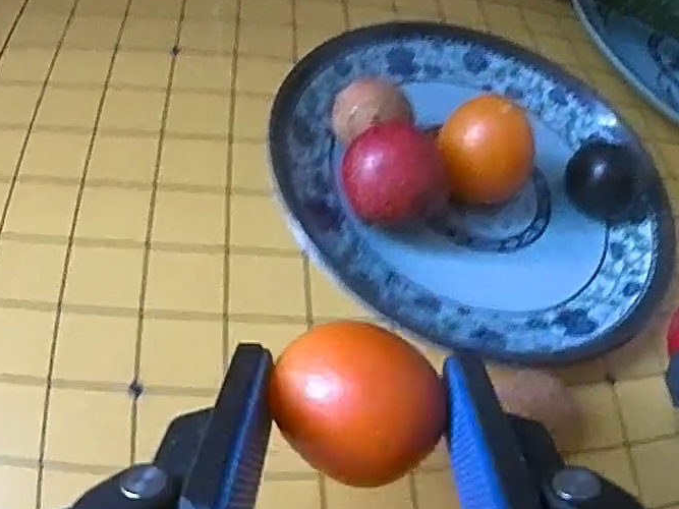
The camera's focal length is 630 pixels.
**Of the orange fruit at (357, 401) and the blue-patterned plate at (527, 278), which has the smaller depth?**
orange fruit

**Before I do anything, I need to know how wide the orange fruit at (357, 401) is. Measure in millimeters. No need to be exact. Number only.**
32

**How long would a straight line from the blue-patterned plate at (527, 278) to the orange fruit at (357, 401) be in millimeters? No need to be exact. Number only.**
105

